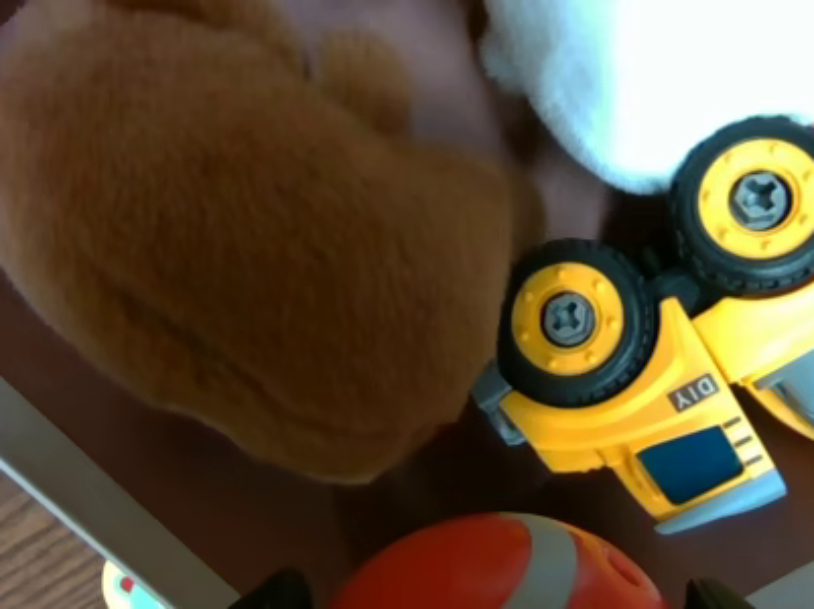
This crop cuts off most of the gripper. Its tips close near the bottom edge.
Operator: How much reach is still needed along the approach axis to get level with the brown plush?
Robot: approx. 3.1 cm
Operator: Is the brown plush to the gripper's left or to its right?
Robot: left
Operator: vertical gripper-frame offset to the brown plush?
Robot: 4.3 cm up
